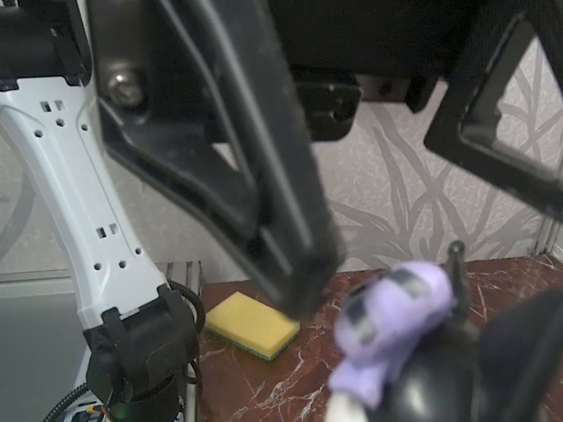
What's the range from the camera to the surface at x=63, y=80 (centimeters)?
around 39.0 cm
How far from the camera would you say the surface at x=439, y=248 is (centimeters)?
around 82.6 cm
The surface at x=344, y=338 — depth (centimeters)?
around 5.5 cm
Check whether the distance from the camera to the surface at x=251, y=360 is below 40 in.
yes
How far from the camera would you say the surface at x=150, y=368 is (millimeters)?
around 378 mm
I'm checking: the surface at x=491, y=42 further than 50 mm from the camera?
yes
